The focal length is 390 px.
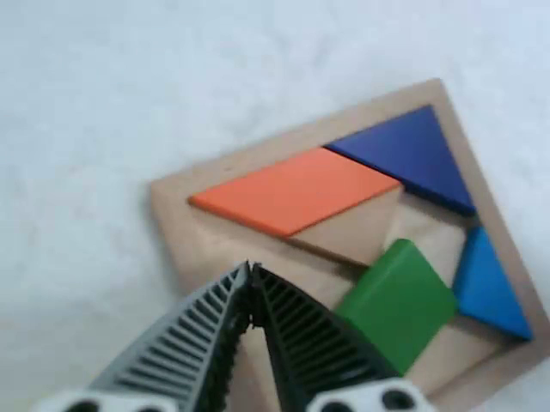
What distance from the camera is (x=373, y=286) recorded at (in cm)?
14.3

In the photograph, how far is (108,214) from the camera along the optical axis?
0.14 meters

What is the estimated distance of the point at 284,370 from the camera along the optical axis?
9.0cm

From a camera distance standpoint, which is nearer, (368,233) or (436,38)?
(368,233)

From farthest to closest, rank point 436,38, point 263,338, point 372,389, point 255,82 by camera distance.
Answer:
1. point 436,38
2. point 255,82
3. point 263,338
4. point 372,389

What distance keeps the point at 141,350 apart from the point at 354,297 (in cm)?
8.0

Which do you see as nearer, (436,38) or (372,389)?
(372,389)

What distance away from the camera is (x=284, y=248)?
0.489ft

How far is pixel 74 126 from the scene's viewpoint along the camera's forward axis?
0.475 feet

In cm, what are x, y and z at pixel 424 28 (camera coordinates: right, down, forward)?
(7.0, -8.3, 18.2)

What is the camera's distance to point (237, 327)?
107 millimetres

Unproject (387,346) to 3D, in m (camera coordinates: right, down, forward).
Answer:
(0.041, 0.051, 0.142)

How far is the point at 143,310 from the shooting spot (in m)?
0.14

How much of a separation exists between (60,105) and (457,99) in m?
0.17

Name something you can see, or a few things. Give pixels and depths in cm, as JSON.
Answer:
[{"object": "green square", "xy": [397, 296], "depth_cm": 14.4}, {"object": "light blue triangle", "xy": [490, 284], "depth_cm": 15.4}, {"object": "dark blue triangle", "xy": [412, 150], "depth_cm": 15.9}, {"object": "orange parallelogram", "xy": [296, 191], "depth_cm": 14.9}]

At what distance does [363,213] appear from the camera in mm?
154

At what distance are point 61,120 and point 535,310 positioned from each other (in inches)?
7.81

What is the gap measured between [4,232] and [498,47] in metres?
0.22
